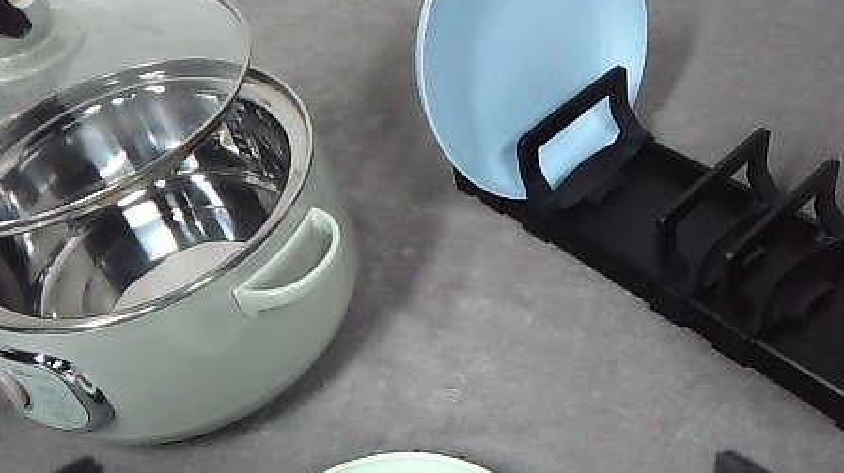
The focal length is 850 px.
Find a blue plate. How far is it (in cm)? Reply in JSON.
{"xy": [532, 8], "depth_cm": 59.5}
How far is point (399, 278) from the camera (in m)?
0.610
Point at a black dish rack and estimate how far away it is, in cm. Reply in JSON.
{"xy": [696, 229], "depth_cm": 57.3}
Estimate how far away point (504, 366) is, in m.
0.545
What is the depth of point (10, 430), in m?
0.579
